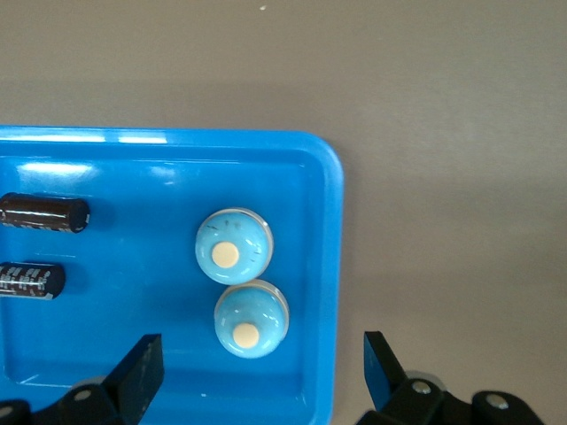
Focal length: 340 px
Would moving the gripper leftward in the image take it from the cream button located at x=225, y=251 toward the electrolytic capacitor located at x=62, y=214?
yes
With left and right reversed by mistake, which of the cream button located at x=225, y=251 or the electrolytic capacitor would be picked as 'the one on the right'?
the electrolytic capacitor
